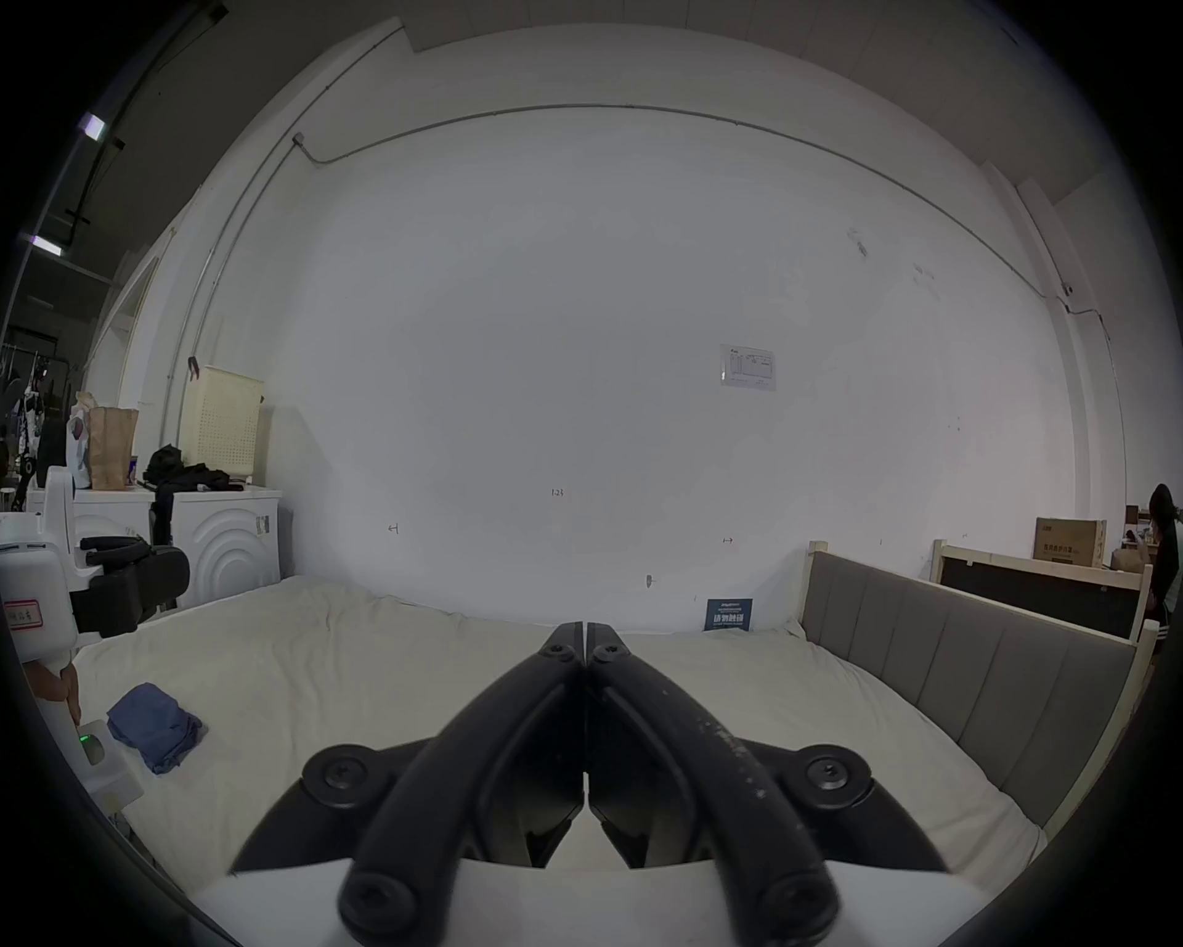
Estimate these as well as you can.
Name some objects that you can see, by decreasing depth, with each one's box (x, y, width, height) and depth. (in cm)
white paper sign: [720, 345, 55, 45], 119.5 cm
dark blue box: [704, 599, 49, 32], 115.4 cm

